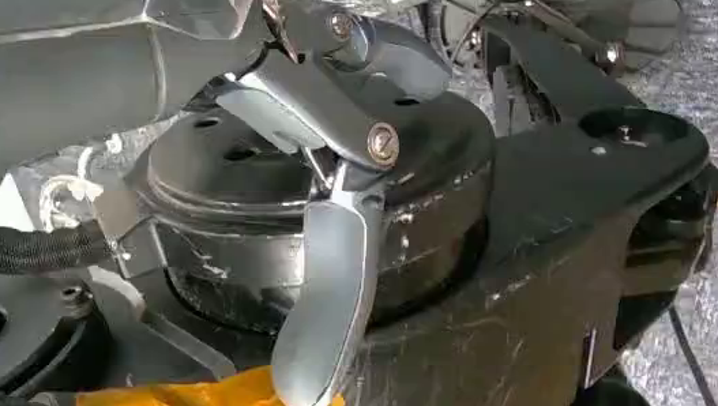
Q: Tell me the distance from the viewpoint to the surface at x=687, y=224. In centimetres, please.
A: 25.1
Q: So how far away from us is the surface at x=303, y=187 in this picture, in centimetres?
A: 14.9
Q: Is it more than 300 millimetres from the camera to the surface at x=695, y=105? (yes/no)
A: yes
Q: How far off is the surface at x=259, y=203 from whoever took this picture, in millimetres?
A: 146
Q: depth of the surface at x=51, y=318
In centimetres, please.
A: 15.9
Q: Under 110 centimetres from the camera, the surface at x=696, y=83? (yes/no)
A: yes
